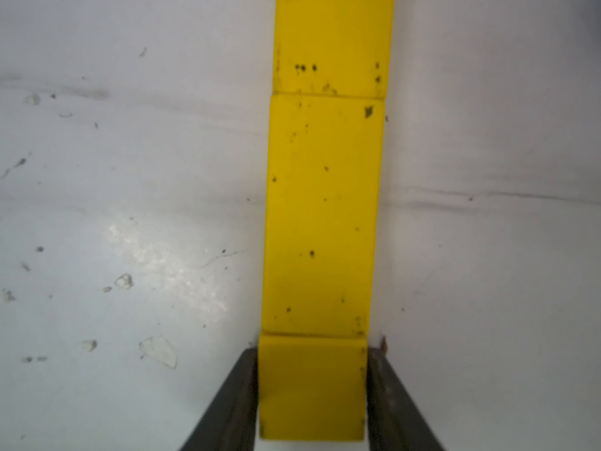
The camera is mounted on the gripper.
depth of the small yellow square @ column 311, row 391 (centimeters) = 8
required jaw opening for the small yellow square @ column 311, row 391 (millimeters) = 30
